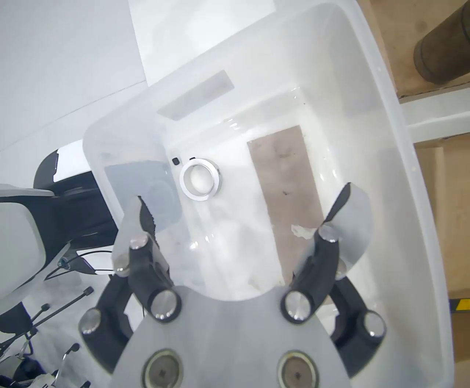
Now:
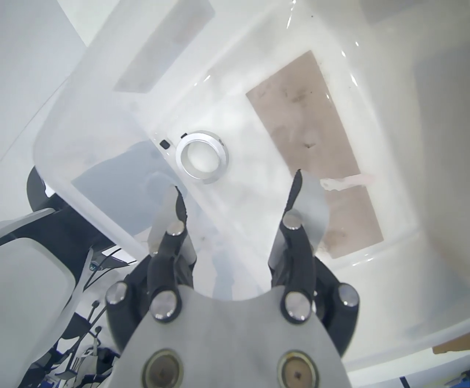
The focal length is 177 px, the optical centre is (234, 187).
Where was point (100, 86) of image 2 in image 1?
[149, 107]
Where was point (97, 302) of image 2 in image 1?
[48, 305]
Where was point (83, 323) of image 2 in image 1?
[25, 321]
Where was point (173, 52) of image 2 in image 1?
[201, 102]
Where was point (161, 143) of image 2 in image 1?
[173, 159]
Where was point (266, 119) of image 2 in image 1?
[257, 164]
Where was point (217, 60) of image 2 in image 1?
[233, 114]
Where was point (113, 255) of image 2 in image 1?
[85, 256]
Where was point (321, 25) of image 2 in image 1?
[309, 111]
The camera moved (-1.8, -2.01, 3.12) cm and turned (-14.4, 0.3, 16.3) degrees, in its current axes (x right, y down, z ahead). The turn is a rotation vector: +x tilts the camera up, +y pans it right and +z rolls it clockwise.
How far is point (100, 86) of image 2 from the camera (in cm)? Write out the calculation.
Match in image 1: (149, 107)
Lens distortion: too large to triangulate
Depth by eye ≈ 7.5 cm
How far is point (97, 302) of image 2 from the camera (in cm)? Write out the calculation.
Match in image 1: (48, 305)
Lens distortion: too large to triangulate
Depth by eye ≈ 143.3 cm
